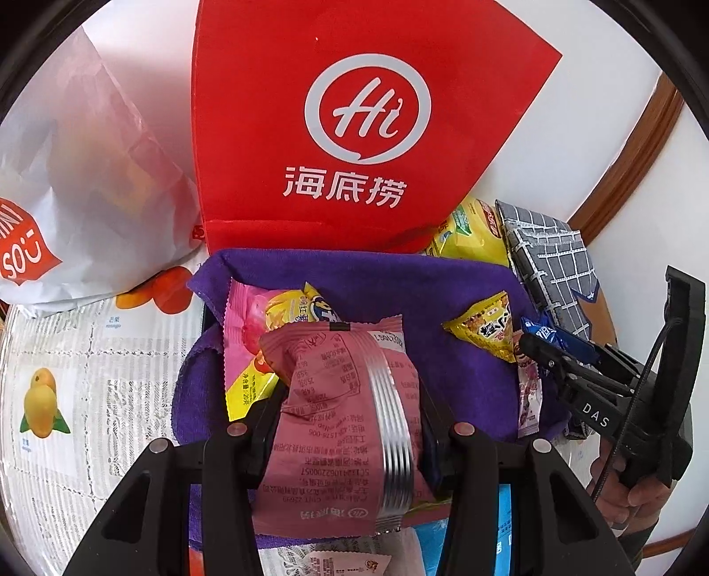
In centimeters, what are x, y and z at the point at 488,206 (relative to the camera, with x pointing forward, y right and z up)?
(34.3, 20.3, 14.9)

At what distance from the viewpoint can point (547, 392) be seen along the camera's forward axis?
226mm

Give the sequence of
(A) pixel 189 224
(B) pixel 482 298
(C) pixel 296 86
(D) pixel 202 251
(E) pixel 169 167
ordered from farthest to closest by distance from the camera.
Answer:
(B) pixel 482 298, (D) pixel 202 251, (A) pixel 189 224, (E) pixel 169 167, (C) pixel 296 86

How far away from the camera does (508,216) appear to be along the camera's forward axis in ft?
1.060

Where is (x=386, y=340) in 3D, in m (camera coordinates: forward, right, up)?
(0.114, 0.016, -0.013)

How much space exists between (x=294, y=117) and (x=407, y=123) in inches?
2.94

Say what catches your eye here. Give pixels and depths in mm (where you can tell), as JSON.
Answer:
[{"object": "dark pink snack packet", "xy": [341, 417], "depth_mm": 83}, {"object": "red paper bag", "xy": [355, 124], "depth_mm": 148}, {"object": "blue packet", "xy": [550, 335], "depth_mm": 179}, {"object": "small yellow packet", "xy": [485, 330], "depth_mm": 235}, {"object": "white plastic bag", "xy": [80, 177]}, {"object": "purple cloth", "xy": [399, 284], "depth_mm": 260}]

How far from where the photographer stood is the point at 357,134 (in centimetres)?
15.4

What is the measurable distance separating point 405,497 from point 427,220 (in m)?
0.225

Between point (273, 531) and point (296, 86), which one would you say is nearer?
point (273, 531)

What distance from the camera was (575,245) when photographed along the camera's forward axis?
0.343m

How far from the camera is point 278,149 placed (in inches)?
6.07

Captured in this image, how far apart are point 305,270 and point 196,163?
0.402 ft

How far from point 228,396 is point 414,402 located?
0.116 metres

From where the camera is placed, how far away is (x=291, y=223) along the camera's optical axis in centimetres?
21.5

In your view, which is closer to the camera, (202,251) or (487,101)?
(487,101)

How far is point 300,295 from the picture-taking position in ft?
0.532

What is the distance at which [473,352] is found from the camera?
252mm
